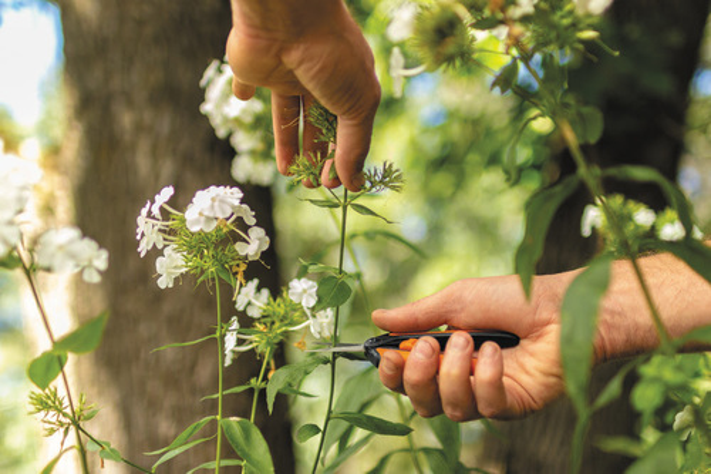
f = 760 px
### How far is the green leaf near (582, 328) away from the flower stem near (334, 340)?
26.3 centimetres

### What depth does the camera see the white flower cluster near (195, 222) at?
54.5 centimetres

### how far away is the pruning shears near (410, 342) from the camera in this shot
66.3 centimetres

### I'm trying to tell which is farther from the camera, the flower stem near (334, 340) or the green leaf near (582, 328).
the flower stem

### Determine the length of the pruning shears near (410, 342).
18.1 centimetres

